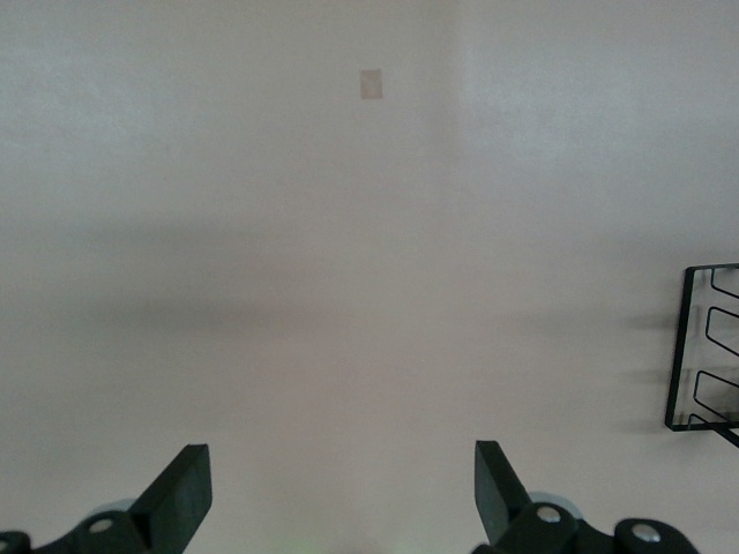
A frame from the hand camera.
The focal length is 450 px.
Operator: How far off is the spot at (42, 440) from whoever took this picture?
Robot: 581 millimeters.
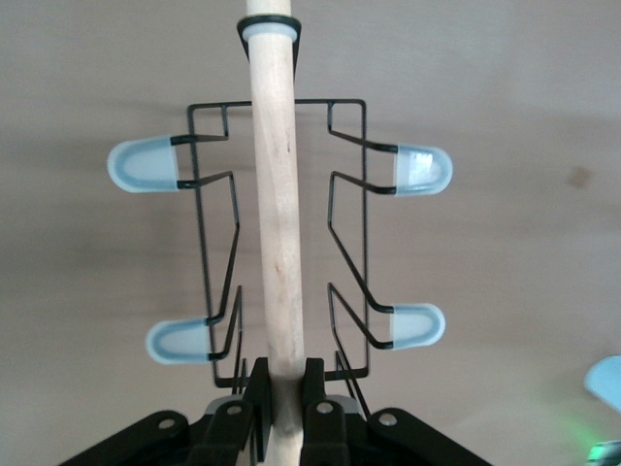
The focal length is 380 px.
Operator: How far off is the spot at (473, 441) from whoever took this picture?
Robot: 609 millimeters.
